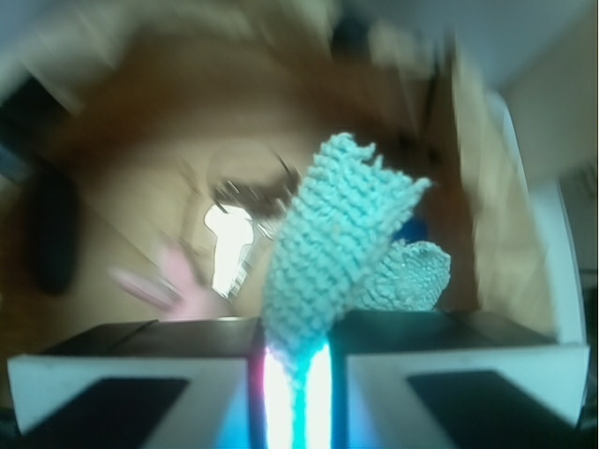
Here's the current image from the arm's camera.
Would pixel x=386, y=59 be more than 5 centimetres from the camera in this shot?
Yes.
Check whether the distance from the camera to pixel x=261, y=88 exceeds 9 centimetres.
Yes.
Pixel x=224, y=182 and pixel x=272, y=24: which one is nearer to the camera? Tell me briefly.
Pixel x=272, y=24 is nearer.
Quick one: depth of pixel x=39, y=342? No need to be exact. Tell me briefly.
18 centimetres or so.
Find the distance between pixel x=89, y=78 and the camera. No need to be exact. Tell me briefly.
12 centimetres or so.
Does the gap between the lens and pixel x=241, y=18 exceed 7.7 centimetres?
Yes.
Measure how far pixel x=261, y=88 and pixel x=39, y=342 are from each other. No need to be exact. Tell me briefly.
About 21 centimetres, straight-line.
